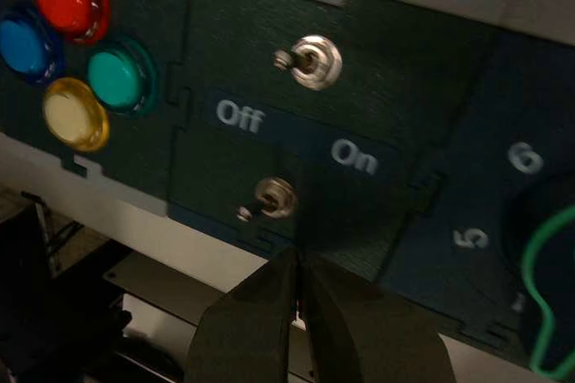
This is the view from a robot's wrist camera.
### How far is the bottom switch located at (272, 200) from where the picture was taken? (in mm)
about 145mm

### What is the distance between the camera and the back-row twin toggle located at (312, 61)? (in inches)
about 4.7in

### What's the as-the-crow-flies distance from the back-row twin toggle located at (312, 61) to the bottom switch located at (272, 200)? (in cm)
about 5.6cm

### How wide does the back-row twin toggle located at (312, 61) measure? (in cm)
about 1.9cm

